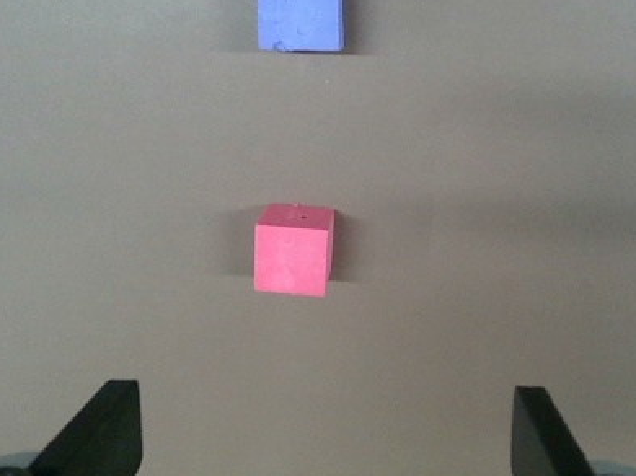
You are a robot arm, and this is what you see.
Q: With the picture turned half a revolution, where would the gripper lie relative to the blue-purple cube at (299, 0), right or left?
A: Left
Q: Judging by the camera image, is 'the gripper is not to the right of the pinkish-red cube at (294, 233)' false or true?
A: False
